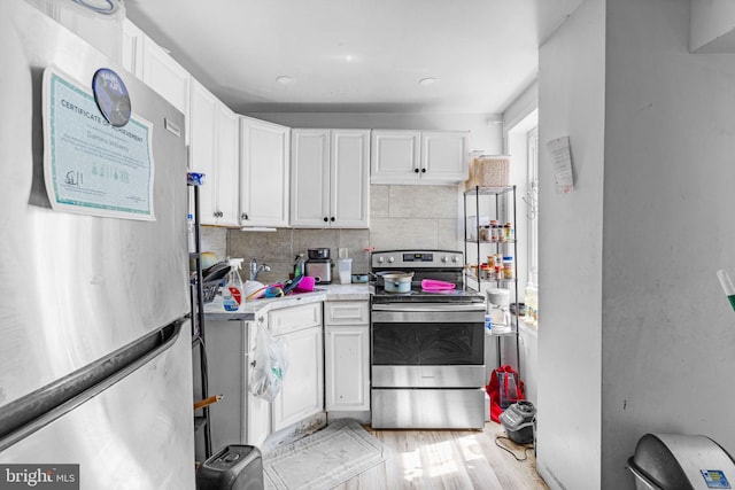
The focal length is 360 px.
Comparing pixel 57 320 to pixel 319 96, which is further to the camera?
pixel 319 96

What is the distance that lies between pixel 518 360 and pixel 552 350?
3.12ft

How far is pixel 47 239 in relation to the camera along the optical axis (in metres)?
0.45

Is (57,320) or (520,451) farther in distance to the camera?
(520,451)

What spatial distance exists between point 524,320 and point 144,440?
2559mm

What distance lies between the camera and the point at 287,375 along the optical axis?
2.26 metres

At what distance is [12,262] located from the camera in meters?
0.41

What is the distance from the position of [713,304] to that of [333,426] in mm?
2211

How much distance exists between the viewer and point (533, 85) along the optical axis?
2.52m

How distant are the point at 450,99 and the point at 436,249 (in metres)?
1.23

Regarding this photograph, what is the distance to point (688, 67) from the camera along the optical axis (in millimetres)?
1417

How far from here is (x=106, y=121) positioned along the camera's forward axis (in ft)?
1.84

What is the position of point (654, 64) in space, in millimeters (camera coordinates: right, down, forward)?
(1139, -717, 1418)

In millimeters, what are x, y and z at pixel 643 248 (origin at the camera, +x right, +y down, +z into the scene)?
(1115, 14, 1440)

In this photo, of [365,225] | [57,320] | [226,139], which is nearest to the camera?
[57,320]

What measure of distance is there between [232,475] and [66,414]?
1038mm

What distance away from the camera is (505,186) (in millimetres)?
2707

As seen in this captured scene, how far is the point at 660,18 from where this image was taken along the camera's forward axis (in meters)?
1.41

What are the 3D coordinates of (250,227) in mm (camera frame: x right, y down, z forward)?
(-880, -130, 2693)

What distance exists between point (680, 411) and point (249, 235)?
2.91 metres

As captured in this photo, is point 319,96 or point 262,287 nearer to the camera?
point 262,287

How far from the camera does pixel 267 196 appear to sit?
273cm

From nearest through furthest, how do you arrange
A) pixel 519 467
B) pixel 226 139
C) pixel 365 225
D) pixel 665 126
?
pixel 665 126 → pixel 519 467 → pixel 226 139 → pixel 365 225
